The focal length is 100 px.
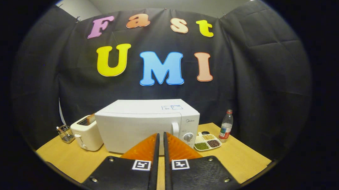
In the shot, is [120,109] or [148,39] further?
[148,39]

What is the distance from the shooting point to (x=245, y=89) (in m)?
0.64

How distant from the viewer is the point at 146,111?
0.36m

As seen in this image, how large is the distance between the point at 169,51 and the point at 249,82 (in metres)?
0.69

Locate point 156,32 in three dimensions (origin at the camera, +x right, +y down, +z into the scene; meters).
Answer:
(-0.105, -0.614, 0.732)

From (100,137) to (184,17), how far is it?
133.4 cm

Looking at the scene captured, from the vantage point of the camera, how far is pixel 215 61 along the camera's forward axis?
0.83m

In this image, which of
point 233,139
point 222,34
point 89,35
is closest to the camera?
point 233,139

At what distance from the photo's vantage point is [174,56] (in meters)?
0.77

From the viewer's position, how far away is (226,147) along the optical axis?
40.7cm

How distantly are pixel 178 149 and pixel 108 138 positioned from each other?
1.191ft

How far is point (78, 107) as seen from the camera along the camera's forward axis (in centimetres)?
64.7

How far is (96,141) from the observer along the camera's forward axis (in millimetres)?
360

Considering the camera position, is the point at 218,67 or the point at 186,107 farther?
the point at 218,67

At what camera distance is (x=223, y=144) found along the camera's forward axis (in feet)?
1.44

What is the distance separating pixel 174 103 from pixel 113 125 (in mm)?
289

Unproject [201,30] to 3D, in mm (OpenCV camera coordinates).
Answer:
(329, -724, 797)

